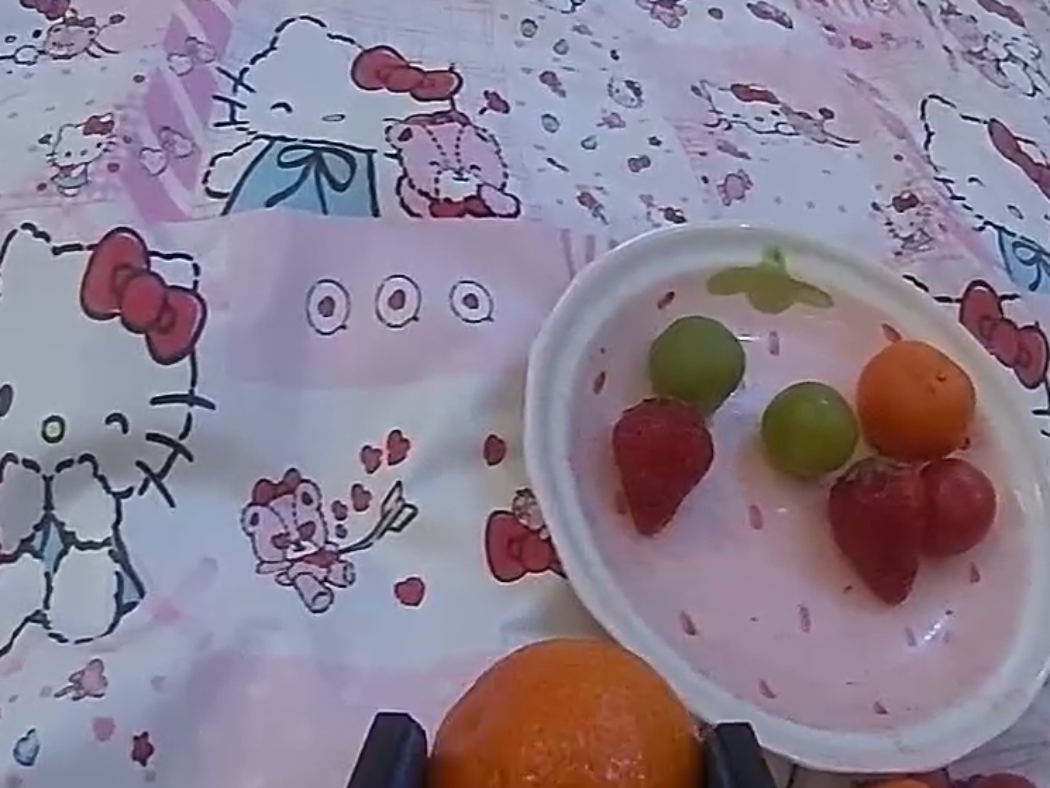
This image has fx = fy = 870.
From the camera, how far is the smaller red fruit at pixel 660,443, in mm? ~251 millimeters
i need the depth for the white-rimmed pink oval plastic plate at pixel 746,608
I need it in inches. ~10.2 inches
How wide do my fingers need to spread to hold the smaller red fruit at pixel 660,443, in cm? ~3.0 centimeters
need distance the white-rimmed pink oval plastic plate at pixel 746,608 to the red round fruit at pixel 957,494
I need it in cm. ~8.5 centimeters
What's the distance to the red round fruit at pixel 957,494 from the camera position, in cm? ~27.0 centimeters
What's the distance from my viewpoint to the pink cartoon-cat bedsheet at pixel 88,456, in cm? ~21.3 centimeters
